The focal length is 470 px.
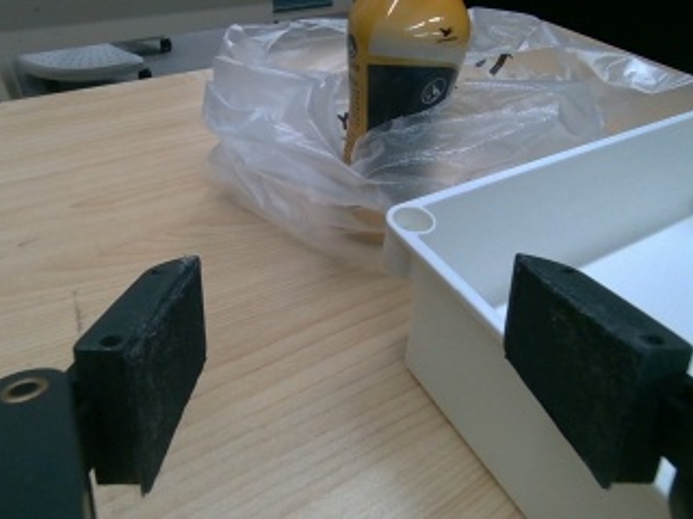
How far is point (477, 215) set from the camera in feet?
0.706

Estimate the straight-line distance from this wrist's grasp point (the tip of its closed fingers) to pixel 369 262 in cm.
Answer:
16.0

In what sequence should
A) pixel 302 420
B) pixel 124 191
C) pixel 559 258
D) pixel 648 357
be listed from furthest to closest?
pixel 124 191 > pixel 559 258 > pixel 302 420 > pixel 648 357

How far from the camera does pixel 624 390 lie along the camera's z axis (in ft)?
0.241

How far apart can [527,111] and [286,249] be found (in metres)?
0.148

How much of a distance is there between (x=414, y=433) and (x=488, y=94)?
6.22 inches

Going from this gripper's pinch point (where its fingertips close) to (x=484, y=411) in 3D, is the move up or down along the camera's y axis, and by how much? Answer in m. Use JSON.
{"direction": "down", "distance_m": 0.051}

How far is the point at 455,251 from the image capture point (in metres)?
0.221

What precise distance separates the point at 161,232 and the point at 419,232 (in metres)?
0.176

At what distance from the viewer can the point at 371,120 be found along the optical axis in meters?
0.241

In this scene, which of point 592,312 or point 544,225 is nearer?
point 592,312

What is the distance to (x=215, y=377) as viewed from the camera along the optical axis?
217mm

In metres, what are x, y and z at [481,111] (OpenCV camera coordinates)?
(0.062, -0.069, 0.224)

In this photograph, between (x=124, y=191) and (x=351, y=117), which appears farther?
(x=124, y=191)

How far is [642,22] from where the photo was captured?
1214 mm

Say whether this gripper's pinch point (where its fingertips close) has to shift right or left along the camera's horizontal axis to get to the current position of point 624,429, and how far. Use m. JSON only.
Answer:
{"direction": "right", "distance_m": 0.042}

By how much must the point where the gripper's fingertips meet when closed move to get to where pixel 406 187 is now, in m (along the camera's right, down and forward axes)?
(0.024, -0.038, 0.086)

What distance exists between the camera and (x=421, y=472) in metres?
0.195

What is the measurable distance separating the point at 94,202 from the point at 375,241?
0.618 ft

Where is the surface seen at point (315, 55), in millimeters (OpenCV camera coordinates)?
(-24, -154, 352)

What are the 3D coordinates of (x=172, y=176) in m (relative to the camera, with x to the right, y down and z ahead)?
(-0.125, -0.060, 0.328)

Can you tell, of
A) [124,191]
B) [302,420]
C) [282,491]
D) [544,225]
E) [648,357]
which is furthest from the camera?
[124,191]

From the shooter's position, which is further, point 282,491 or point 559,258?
point 559,258

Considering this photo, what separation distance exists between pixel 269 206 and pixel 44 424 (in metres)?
0.209

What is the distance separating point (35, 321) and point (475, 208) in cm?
22.3

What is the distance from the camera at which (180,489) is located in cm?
18.0

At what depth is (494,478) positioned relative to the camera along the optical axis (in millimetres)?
196
